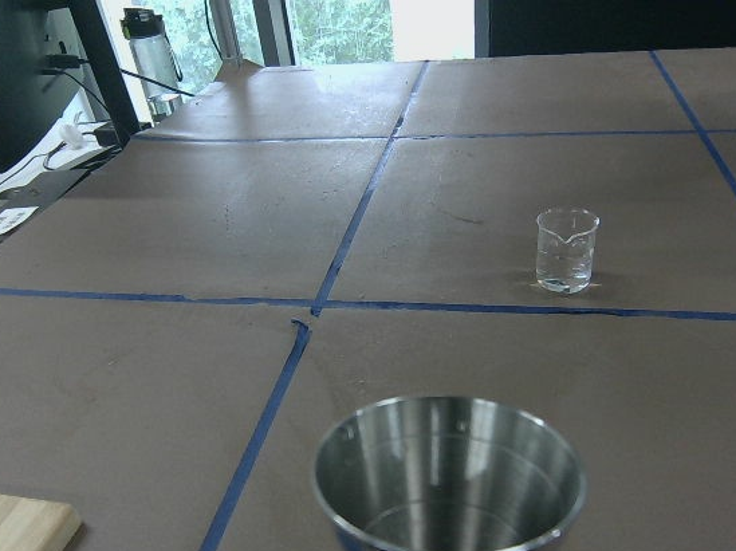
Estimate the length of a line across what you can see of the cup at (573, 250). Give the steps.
Real size ≈ 4.4 cm
Edges: (538, 250), (593, 250)
Size in the image = 593 - 538 = 55 px
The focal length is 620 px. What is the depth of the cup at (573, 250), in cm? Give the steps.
Depth = focal length · real size / size in the image = 620 · 4.4 / 55 = 49.6 cm
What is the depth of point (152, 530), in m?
0.374
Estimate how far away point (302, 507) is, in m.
0.378
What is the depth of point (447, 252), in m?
0.604
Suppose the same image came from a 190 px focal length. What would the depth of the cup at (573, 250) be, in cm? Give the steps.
Depth = focal length · real size / size in the image = 190 · 4.4 / 55 = 15.2 cm
